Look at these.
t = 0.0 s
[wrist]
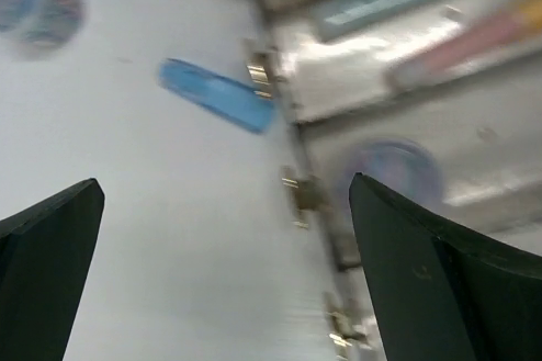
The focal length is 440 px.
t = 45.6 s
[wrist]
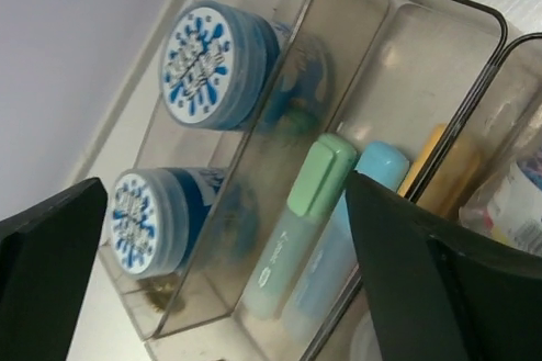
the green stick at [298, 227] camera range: 0.234m
